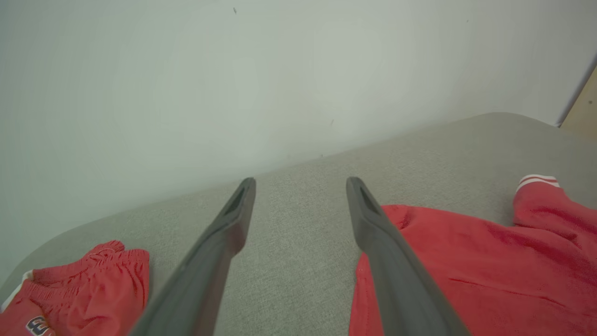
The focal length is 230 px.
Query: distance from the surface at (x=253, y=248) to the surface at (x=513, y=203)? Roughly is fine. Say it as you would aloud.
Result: Thirty-two centimetres.
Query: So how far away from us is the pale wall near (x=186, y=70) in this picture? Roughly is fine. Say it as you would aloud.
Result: Thirty-nine centimetres.
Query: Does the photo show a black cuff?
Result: No.
